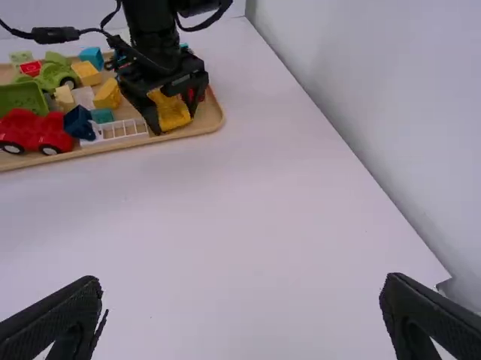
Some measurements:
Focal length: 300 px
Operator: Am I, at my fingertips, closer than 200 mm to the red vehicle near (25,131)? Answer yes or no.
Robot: No
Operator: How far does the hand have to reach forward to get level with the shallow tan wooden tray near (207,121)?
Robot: 41.2 cm.
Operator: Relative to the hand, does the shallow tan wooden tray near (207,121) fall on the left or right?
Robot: The shallow tan wooden tray near (207,121)? left.
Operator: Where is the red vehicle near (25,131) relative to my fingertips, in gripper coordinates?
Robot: Move 29.6 cm left, 3.7 cm down and 31.8 cm forward.
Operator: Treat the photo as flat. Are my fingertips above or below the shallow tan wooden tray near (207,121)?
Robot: The fingertips appear below the shallow tan wooden tray near (207,121) in the photo.
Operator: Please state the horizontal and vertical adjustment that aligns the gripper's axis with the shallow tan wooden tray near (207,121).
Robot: Go 5.8 cm left and 4.8 cm down.
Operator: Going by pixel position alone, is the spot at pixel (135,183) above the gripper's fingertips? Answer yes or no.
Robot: Yes.
